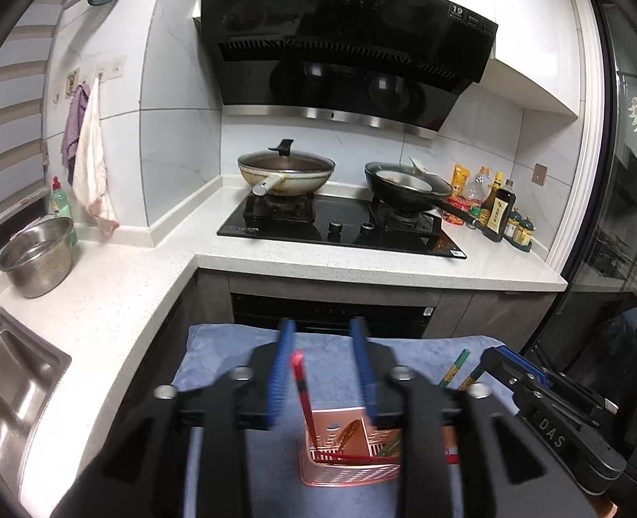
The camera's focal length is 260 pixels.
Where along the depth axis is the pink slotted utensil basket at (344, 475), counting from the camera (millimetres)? 197 millimetres
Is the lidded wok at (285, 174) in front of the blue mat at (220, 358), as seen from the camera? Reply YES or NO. NO
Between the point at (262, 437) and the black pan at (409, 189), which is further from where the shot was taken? the black pan at (409, 189)
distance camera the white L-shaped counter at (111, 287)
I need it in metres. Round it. 0.43 metres
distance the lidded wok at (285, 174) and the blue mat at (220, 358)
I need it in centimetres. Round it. 50 centimetres
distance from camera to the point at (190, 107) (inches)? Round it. 25 inches
